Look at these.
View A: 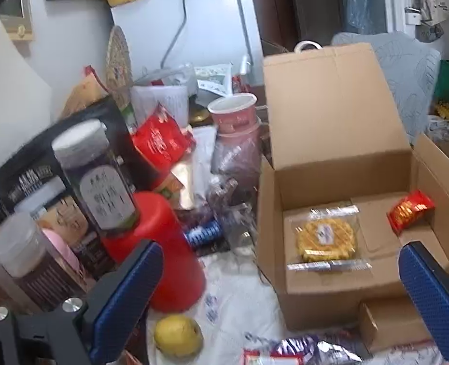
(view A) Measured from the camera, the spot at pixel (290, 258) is 41.1 cm away.
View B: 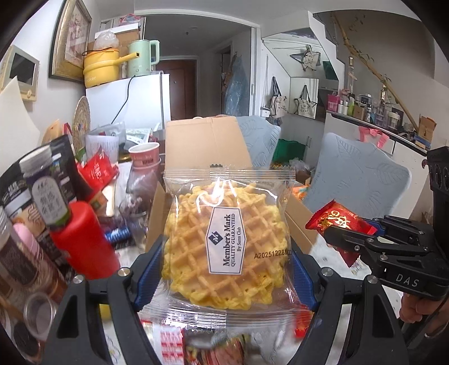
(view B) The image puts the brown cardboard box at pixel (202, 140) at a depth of 47.6 cm.
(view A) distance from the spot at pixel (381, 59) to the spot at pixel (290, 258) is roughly 65.8 cm
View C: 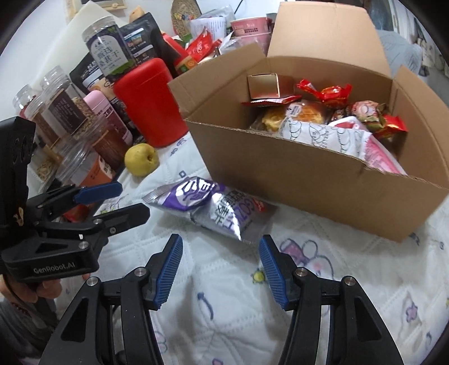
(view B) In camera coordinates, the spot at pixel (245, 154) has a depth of 47.1 cm.
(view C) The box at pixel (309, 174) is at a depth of 10.6 cm.
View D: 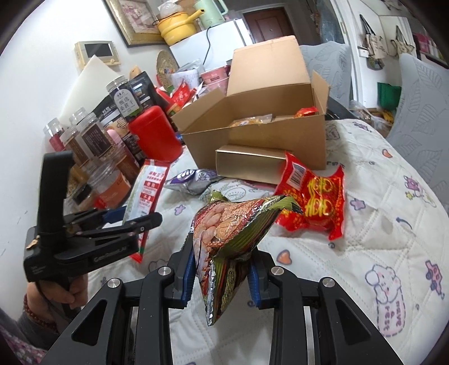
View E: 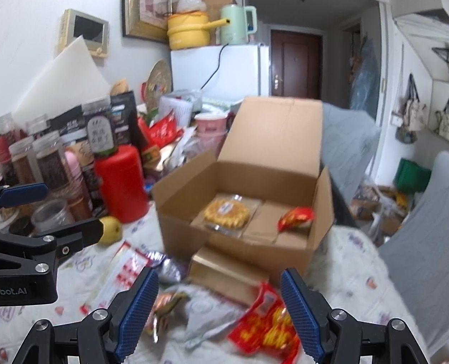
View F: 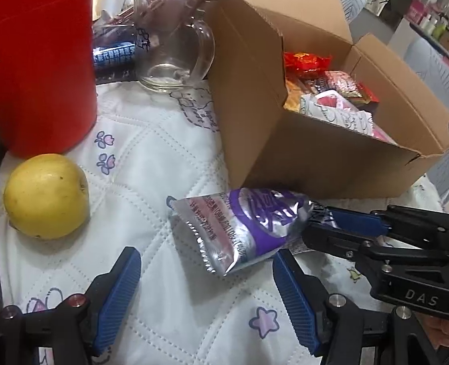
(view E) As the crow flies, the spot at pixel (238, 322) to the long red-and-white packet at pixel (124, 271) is 17.6 cm.
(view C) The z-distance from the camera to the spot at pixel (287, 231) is 14.7 cm.
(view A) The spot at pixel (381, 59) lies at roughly 71.2 cm from the camera.
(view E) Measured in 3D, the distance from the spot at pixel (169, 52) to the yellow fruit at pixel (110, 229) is 116.9 cm.
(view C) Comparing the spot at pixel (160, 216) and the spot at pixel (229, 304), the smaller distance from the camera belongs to the spot at pixel (229, 304).
